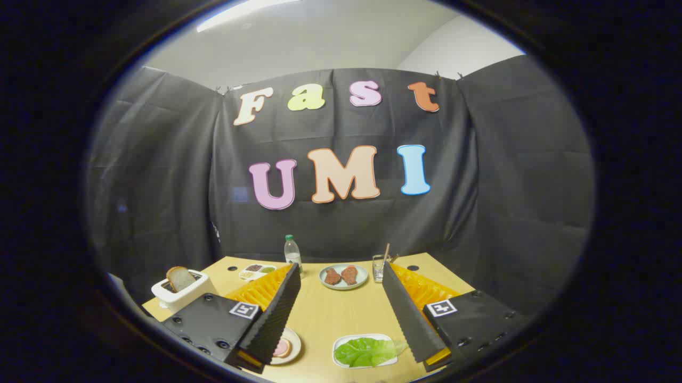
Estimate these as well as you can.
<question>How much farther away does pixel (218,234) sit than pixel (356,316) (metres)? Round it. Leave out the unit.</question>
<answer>0.49</answer>
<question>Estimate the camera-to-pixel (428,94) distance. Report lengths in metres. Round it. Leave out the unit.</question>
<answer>0.90</answer>
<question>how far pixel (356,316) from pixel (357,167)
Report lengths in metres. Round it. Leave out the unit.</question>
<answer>0.80</answer>
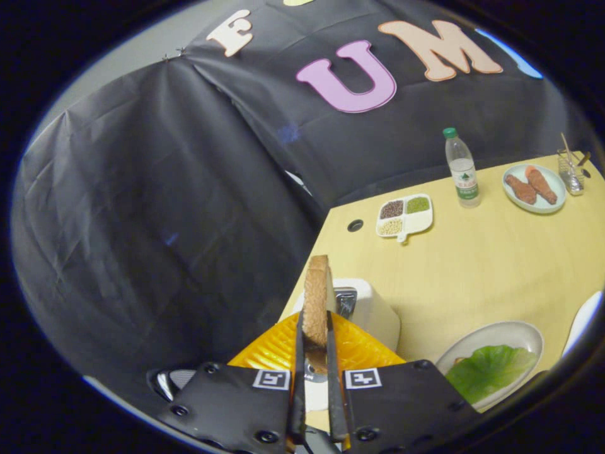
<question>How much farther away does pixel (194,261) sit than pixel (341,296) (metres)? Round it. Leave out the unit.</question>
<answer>0.40</answer>
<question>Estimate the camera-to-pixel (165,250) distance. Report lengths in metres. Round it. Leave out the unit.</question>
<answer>0.58</answer>
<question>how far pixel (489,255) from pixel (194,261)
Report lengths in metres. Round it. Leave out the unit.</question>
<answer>0.84</answer>
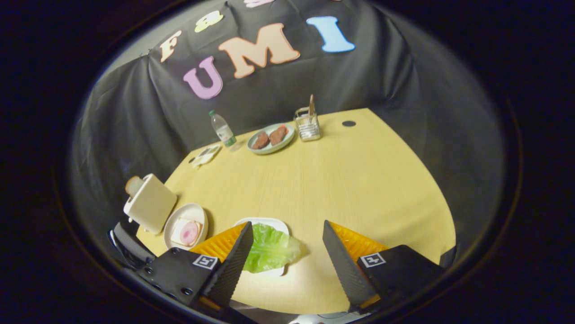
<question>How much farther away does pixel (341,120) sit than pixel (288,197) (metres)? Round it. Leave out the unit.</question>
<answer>0.27</answer>
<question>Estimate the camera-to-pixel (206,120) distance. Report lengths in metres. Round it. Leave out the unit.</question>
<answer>0.86</answer>
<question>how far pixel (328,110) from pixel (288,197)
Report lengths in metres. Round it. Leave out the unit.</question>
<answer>0.63</answer>
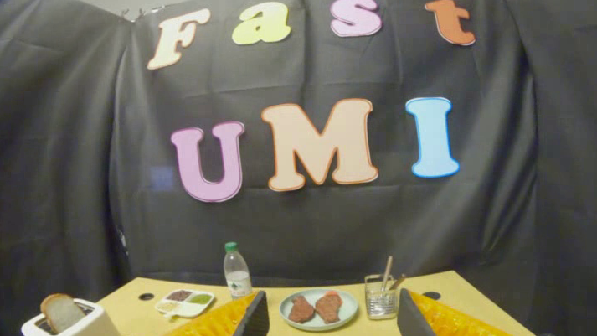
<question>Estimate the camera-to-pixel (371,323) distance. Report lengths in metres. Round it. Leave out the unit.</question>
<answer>0.56</answer>
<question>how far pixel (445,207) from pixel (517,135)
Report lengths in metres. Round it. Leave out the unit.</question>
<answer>0.45</answer>
